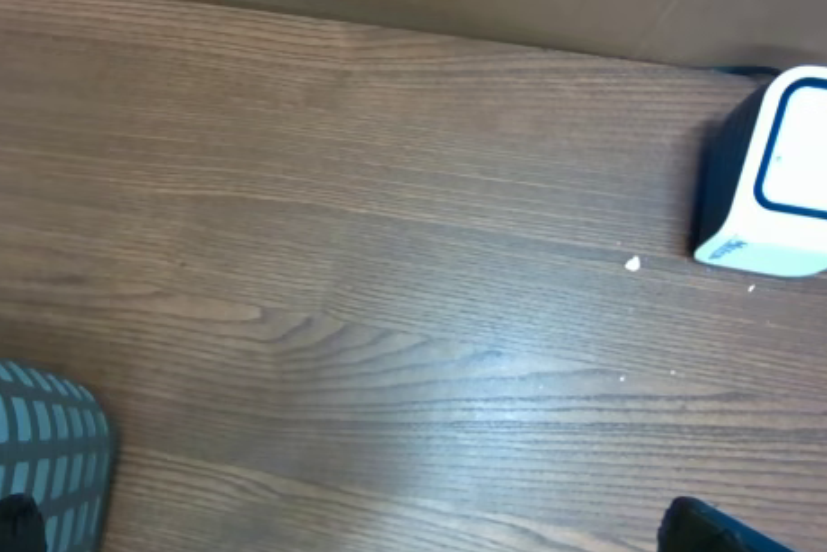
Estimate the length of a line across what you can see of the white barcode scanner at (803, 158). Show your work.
True size ≈ 14.2 cm
Endpoints: (780, 276), (822, 66)
Size in pixels = √((822 - 780)² + (276 - 66)²) = 214 px
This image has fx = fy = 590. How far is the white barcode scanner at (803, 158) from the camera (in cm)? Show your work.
Depth = focal length × true size / size in pixels = 590 × 14.2 / 214 = 39.1 cm
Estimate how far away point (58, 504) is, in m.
0.328
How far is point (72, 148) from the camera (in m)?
0.490
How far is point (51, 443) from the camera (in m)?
0.315
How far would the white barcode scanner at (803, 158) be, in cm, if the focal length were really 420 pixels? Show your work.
Depth = focal length × true size / size in pixels = 420 × 14.2 / 214 = 27.9 cm
